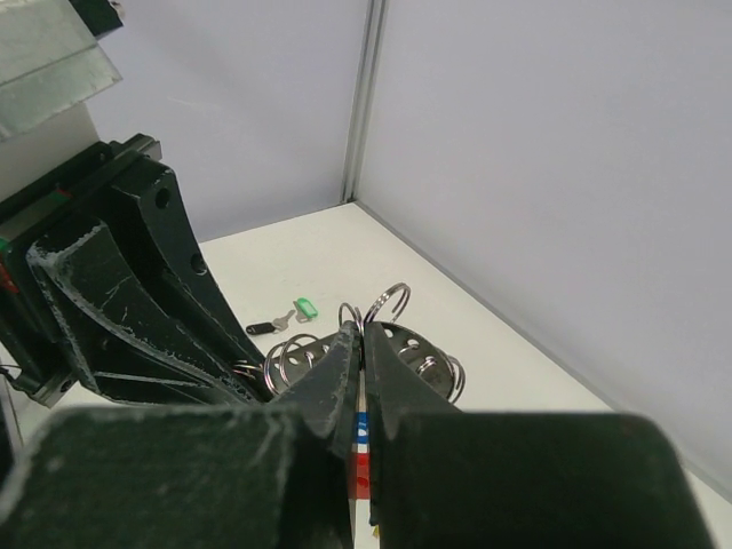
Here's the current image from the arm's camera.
**What's the range from the camera to the surface at 225,76, in mm? Answer in JSON.**
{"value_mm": 743}

**What's the range from the camera to the surface at 270,312, in mm? Answer in JSON.**
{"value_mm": 730}

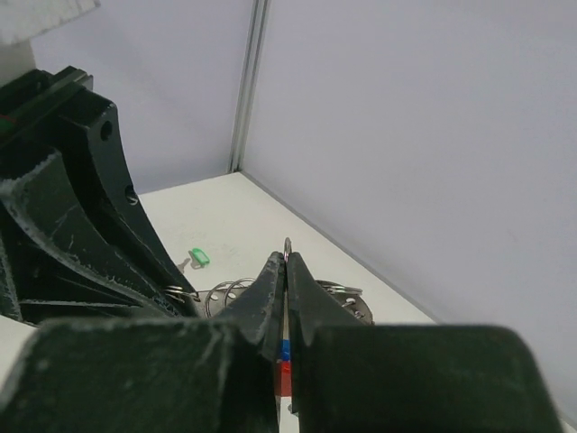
**What's the range from the camera to the surface at 220,235, in mm? Answer in JSON.**
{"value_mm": 762}

**What's the range from the camera to the surface at 493,79, in mm? Answer in JSON.**
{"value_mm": 555}

